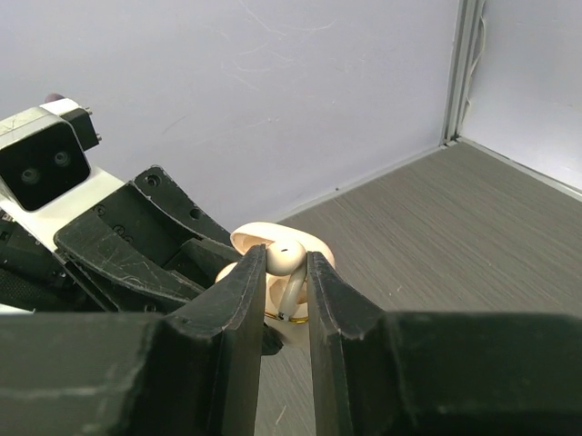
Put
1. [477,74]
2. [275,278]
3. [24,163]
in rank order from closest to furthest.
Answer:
[275,278]
[24,163]
[477,74]

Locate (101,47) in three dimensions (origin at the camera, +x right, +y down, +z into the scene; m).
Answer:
(-0.255, -0.227, 0.471)

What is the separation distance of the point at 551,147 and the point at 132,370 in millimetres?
827

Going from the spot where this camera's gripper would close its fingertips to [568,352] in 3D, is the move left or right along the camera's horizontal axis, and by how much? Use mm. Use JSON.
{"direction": "right", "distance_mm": 27}

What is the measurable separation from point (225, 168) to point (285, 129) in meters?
0.133

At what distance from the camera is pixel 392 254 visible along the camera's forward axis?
1.905 feet

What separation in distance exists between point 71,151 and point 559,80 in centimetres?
75.1

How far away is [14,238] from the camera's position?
0.739 ft

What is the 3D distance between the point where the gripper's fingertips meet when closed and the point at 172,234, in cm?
9.2

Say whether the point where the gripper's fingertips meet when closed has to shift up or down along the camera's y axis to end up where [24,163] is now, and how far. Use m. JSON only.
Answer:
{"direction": "up", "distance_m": 0.045}

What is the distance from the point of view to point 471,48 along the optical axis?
2.378ft

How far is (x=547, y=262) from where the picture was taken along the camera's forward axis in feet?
1.716

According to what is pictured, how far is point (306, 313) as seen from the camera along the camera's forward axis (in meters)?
0.153

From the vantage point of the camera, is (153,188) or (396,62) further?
(396,62)

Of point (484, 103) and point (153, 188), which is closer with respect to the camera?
point (153, 188)

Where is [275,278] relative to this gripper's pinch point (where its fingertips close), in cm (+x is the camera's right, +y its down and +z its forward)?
(-0.5, 0.8, 0.5)

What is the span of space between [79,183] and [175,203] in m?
0.058

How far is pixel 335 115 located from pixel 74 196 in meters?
0.564

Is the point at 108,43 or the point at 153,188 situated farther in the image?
the point at 108,43

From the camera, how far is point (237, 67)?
56.3 centimetres

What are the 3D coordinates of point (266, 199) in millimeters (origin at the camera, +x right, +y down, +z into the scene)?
(-52, -37, 732)

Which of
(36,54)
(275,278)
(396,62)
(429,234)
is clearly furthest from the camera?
(396,62)

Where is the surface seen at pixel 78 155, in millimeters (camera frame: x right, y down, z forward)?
(-121, -35, 200)

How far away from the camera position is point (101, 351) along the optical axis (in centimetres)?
3.3

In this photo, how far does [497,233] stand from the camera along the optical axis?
0.579m

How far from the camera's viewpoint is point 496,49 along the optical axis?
69.6 centimetres

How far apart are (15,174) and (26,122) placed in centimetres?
2.8
